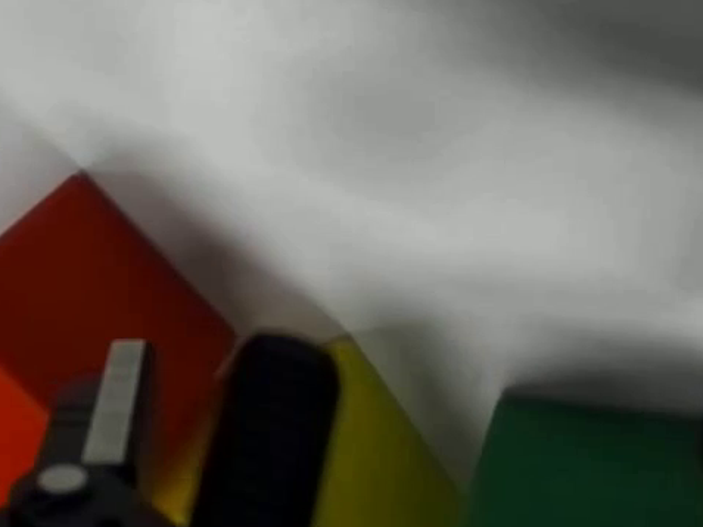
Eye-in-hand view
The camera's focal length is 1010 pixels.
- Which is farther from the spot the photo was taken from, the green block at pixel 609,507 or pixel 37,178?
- Pixel 37,178.
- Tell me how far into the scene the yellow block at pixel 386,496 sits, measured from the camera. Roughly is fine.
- About 20 cm.
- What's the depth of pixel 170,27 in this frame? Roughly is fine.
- About 19 cm.
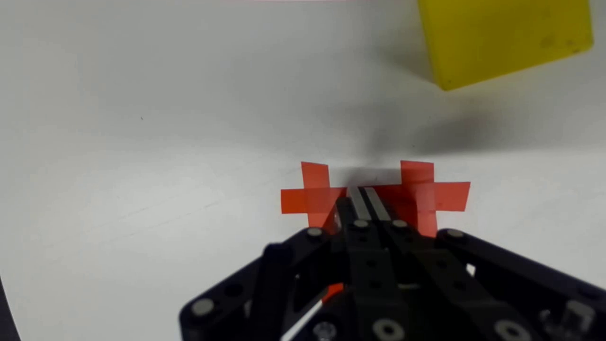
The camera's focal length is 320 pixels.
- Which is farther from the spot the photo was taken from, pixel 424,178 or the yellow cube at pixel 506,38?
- Pixel 424,178.
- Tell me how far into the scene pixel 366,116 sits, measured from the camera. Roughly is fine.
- About 20 cm.
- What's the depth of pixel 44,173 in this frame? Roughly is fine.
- About 31 cm.
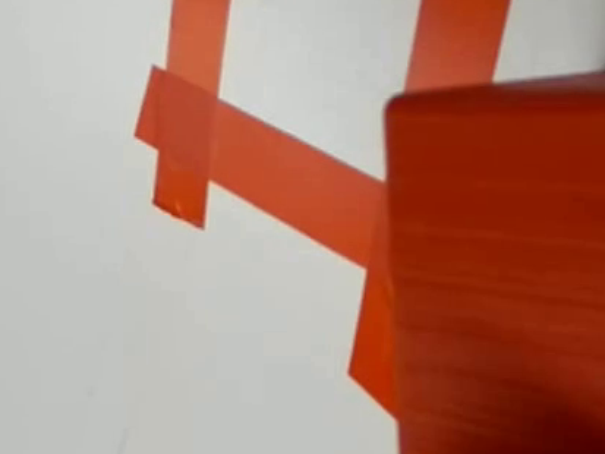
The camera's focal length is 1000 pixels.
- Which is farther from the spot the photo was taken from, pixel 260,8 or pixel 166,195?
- Pixel 166,195.
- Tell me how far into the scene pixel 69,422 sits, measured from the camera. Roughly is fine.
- About 29 cm.
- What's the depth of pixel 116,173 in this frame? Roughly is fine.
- About 25 cm.
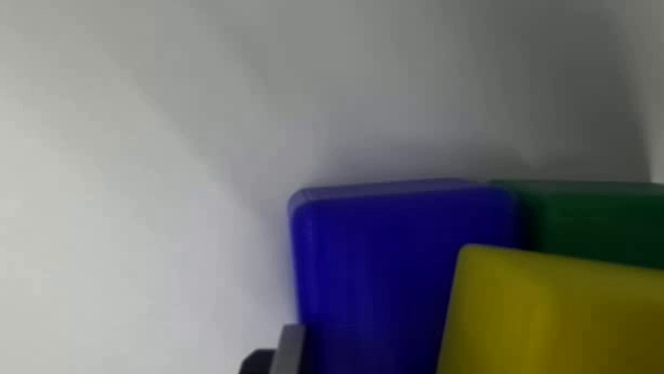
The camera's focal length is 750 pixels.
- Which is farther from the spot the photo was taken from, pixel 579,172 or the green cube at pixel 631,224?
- Pixel 579,172.
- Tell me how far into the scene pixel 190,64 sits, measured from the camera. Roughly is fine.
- About 20 cm.
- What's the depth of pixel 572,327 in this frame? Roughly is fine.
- About 11 cm.
